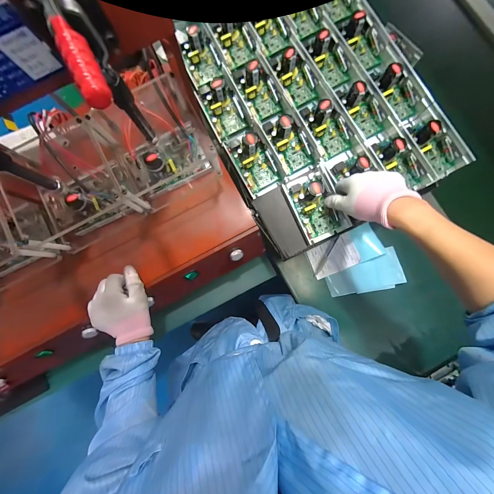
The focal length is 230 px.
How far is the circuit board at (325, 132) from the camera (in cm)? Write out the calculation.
Endpoints: (313, 101), (339, 154)
Actual span ≈ 11.5 cm
Apparent span = √((339 - 313)² + (154 - 101)²) = 59 px
Distance from the camera = focal length × actual span / apparent span = 230 × 11.5 / 59 = 44.8 cm
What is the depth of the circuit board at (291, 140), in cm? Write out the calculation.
Endpoints: (275, 116), (302, 168)
Actual span ≈ 11.3 cm
Apparent span = √((302 - 275)² + (168 - 116)²) = 59 px
Distance from the camera = focal length × actual span / apparent span = 230 × 11.3 / 59 = 44.1 cm
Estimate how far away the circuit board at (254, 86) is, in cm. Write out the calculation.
Endpoints: (243, 64), (273, 117)
Actual span ≈ 12.0 cm
Apparent span = √((273 - 243)² + (117 - 64)²) = 61 px
Distance from the camera = focal length × actual span / apparent span = 230 × 12.0 / 61 = 45.2 cm
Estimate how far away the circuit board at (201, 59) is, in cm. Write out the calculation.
Endpoints: (185, 22), (212, 81)
Actual span ≈ 13.1 cm
Apparent span = √((212 - 185)² + (81 - 22)²) = 65 px
Distance from the camera = focal length × actual span / apparent span = 230 × 13.1 / 65 = 46.4 cm
